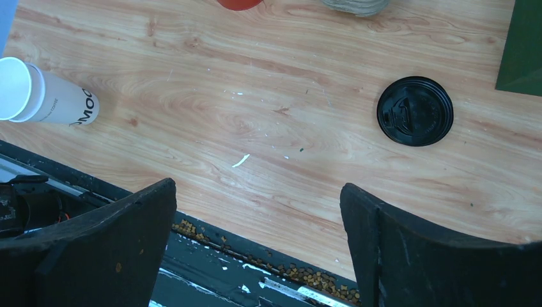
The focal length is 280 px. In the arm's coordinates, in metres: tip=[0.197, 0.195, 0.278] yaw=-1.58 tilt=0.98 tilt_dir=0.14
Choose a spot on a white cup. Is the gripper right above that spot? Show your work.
White cup: pixel (40, 98)
Spot straight below the gripper: (304, 178)
Offset right in the picture ~ -0.358 m
Offset up in the picture ~ 0.114 m
Picture right, in the arm's axes = (cos(yaw), sin(yaw)) = (cos(-1.58), sin(-1.58)) = (-0.009, -1.000)
Picture up, in the arm's axes = (-sin(yaw), cos(yaw)) = (1.000, -0.009)
Move = offset right * picture right + offset up * picture up = -0.358 * (-0.009, -1.000) + 0.114 * (1.000, -0.009) = (0.117, 0.357) m
New position = tip + move = (0.197, 0.195) + (0.117, 0.357) = (0.314, 0.552) m
Distance to move = sqrt(0.117**2 + 0.357**2) = 0.376 m
Lined up (within 0.02 m)? 0.376 >= 0.02, so no
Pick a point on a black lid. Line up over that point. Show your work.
Black lid: pixel (415, 109)
Spot straight below the gripper: (304, 178)
Offset right in the picture ~ 0.151 m
Offset up in the picture ~ 0.091 m
Picture right, in the arm's axes = (cos(yaw), sin(yaw)) = (cos(-1.58), sin(-1.58)) = (-0.009, -1.000)
Picture up, in the arm's axes = (-sin(yaw), cos(yaw)) = (1.000, -0.009)
Move = offset right * picture right + offset up * picture up = 0.151 * (-0.009, -1.000) + 0.091 * (1.000, -0.009) = (0.090, -0.152) m
New position = tip + move = (0.197, 0.195) + (0.090, -0.152) = (0.287, 0.043) m
Distance to move = sqrt(0.090**2 + (-0.152)**2) = 0.177 m
Lined up before the move (within 0.02 m)? 0.177 >= 0.02, so no
